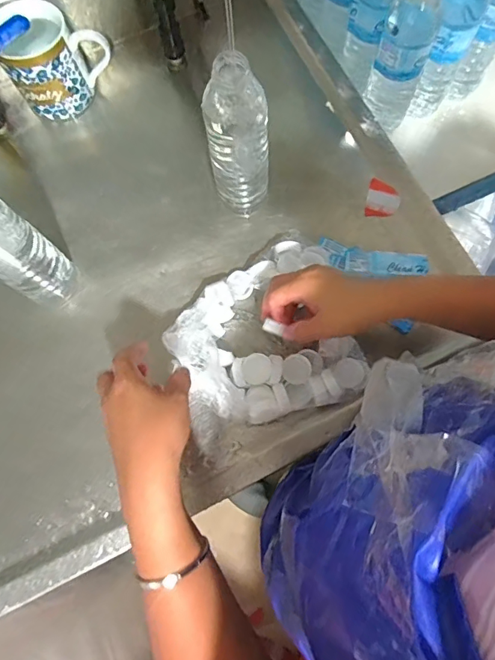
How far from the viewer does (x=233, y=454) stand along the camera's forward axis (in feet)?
1.60

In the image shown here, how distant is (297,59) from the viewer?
598 mm

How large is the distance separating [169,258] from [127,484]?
287mm

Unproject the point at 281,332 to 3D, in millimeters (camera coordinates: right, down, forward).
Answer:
(35, 2, 455)

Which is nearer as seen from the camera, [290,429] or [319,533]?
[319,533]

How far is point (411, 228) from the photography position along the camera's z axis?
53.7 cm

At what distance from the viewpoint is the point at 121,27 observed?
0.60 m

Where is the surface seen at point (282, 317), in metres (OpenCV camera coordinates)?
(0.035, -0.012, 0.458)

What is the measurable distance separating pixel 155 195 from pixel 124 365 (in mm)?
266

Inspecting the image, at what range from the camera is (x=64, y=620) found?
2.306 feet

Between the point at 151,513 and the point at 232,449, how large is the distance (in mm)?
166

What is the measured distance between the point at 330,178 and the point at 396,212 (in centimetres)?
9.4

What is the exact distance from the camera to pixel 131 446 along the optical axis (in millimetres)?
350

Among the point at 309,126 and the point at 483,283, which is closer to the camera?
the point at 483,283

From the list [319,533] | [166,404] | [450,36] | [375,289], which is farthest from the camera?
[450,36]

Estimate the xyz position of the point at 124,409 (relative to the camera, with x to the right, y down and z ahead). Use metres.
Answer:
(-0.096, 0.062, 0.366)

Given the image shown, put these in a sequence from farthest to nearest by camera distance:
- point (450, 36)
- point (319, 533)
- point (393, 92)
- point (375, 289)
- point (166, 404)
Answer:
point (393, 92) → point (450, 36) → point (375, 289) → point (166, 404) → point (319, 533)

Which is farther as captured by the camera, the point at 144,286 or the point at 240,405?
the point at 144,286

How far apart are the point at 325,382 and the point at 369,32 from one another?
412 millimetres

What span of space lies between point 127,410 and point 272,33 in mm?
535

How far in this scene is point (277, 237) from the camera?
0.55 metres

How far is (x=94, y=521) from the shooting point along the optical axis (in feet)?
1.57

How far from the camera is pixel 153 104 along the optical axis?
57.4 centimetres
